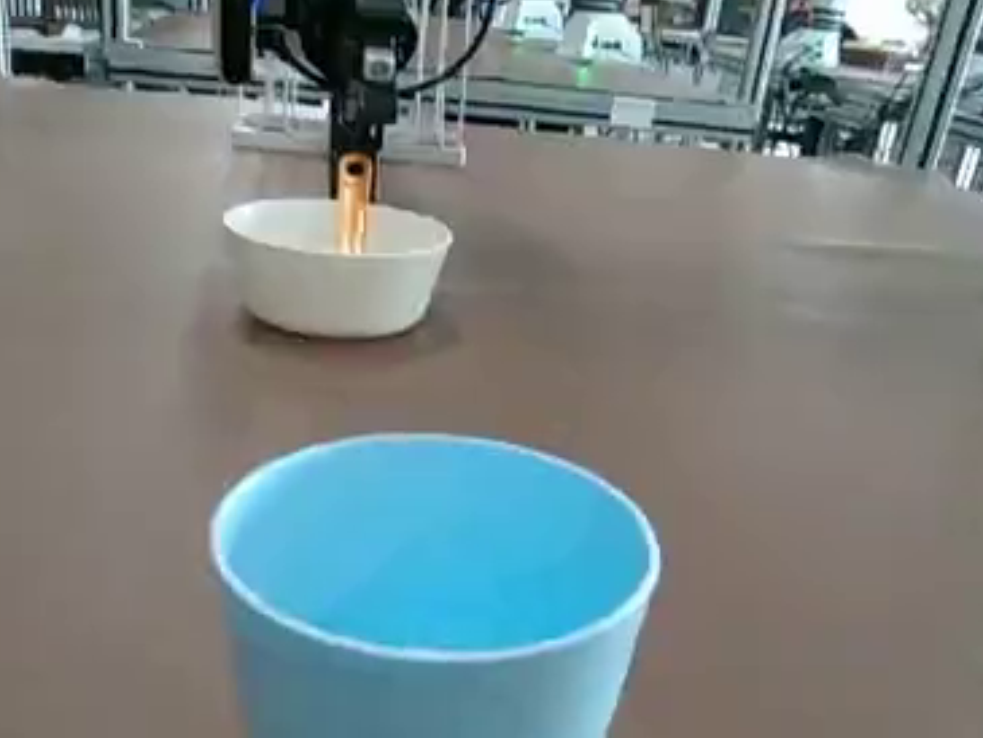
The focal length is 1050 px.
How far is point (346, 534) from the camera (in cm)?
20.7
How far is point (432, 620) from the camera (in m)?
0.216
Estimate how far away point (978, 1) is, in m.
1.263
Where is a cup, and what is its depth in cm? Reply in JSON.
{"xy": [437, 733], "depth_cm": 15.6}
